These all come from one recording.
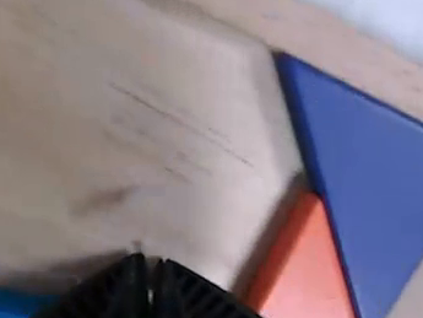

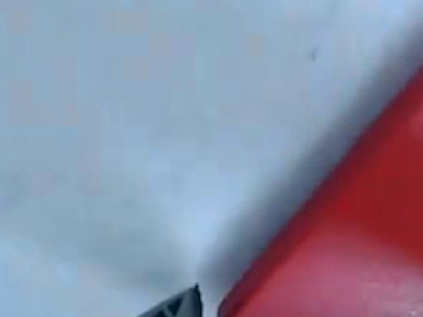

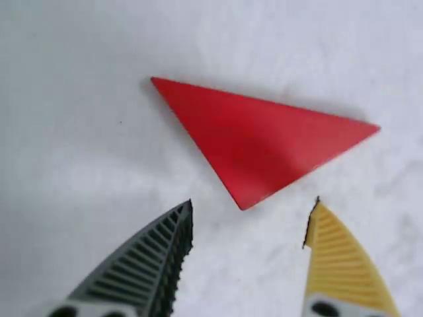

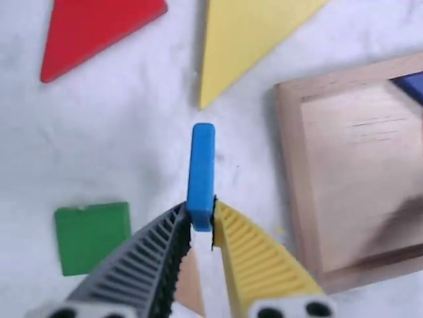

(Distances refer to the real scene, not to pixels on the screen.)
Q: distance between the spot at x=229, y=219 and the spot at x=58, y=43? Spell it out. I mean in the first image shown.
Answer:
Fifty millimetres
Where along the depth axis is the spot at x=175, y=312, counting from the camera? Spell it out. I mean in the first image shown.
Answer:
One hundred nine millimetres
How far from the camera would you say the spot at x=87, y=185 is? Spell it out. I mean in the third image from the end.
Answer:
One hundred eighteen millimetres
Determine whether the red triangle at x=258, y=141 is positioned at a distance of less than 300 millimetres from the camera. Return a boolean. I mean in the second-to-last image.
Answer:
True
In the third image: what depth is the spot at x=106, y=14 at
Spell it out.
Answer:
One hundred seventeen millimetres
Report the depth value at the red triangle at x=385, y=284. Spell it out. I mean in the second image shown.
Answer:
One hundred twelve millimetres
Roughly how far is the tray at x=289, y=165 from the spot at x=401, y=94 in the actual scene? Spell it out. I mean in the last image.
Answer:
Sixty-nine millimetres
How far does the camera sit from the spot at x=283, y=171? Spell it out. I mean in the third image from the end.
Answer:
One hundred fifteen millimetres
